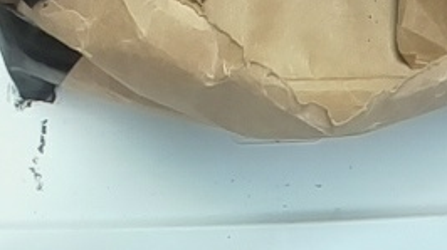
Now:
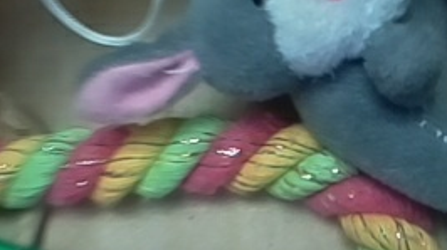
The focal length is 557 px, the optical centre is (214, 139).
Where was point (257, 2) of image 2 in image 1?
out of view
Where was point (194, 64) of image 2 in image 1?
out of view
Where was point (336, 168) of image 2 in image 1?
out of view
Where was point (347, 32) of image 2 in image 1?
out of view
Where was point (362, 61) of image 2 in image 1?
out of view
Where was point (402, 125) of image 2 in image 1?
out of view
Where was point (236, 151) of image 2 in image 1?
out of view
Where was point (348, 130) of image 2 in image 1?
out of view
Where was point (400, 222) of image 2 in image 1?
out of view
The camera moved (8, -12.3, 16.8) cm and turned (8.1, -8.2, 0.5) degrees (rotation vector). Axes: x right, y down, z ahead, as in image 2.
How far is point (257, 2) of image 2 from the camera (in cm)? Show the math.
In image 1: out of view, so can't triangulate
Estimated depth ≈ 9.3 cm
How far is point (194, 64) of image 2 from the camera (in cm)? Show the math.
In image 1: out of view, so can't triangulate
Estimated depth ≈ 10.0 cm
